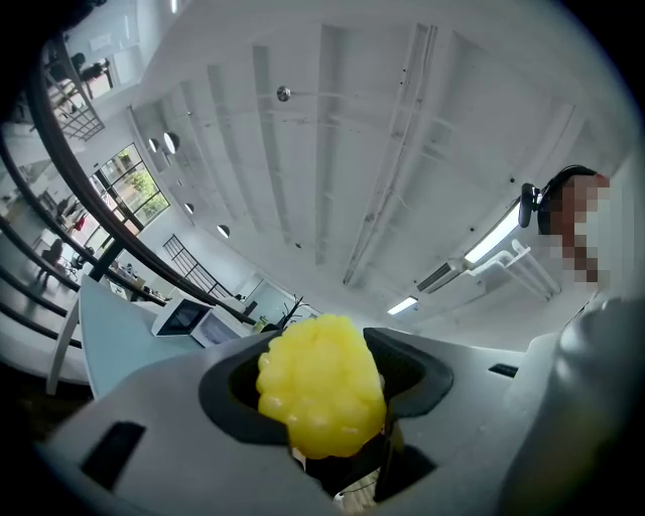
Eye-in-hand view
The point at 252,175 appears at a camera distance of 3.75 m.
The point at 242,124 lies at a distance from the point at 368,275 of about 4.95 m.
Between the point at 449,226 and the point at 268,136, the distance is 3.76 m.
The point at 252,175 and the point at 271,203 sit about 0.96 m from each other.
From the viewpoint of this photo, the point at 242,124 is 2.54 m away.
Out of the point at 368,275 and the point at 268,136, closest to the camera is the point at 268,136.
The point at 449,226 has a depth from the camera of 1.91 m.
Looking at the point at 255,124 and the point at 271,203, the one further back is the point at 271,203.
